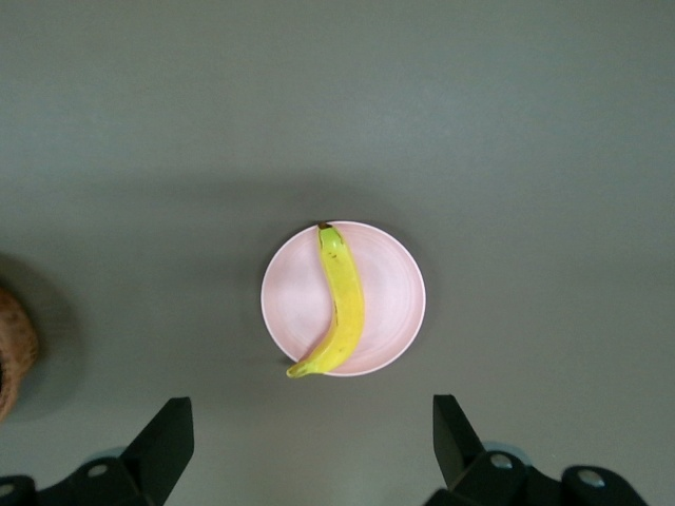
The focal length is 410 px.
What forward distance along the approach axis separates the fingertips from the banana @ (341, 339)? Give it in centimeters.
32.3 cm

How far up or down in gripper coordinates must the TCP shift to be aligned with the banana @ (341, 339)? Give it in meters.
Down by 0.081 m

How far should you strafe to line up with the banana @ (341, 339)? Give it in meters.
Right by 0.015 m

